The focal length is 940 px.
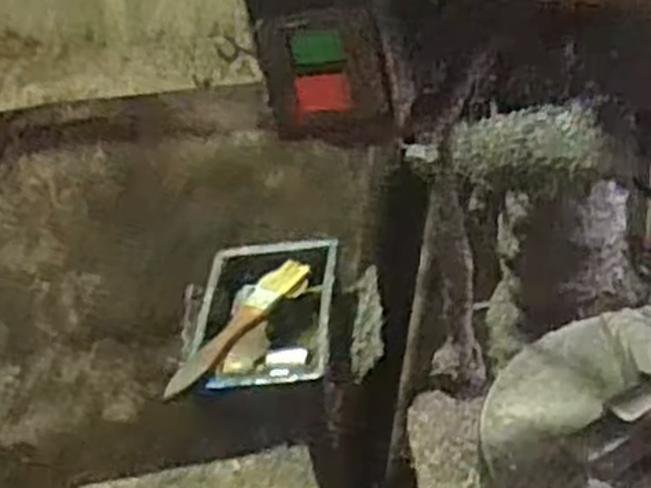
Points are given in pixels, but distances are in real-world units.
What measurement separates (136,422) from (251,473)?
69.6cm

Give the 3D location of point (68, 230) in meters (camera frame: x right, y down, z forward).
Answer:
(-0.407, -0.022, 1.516)

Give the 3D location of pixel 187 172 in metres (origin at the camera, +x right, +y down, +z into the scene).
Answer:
(-0.210, -0.110, 1.451)

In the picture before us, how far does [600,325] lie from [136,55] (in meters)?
0.891

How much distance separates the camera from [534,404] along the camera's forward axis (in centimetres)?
53.5

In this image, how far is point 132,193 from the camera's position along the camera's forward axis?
1.480 m

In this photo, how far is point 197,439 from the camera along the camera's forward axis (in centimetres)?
180.2

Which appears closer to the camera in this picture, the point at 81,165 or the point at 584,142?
the point at 584,142

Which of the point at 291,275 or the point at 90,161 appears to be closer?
the point at 291,275

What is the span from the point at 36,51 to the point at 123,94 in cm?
12.7

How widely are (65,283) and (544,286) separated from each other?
42.18 inches

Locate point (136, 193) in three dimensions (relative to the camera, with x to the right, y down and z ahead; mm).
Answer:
(-293, -79, 1482)

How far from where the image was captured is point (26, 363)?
1672 millimetres

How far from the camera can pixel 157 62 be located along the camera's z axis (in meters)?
1.301

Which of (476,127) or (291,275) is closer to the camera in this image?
(476,127)

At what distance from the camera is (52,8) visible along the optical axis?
48.81 inches

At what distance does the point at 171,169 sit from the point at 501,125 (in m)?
0.930

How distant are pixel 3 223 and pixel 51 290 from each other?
155mm

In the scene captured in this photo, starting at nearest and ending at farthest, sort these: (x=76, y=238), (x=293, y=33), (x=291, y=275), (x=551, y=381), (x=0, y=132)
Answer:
(x=293, y=33)
(x=551, y=381)
(x=291, y=275)
(x=0, y=132)
(x=76, y=238)

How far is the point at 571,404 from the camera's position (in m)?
0.531

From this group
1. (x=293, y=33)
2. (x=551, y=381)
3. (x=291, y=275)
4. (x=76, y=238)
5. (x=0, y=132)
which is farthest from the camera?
(x=76, y=238)

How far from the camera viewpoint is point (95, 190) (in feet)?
4.835

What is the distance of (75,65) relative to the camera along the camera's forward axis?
1.288 meters
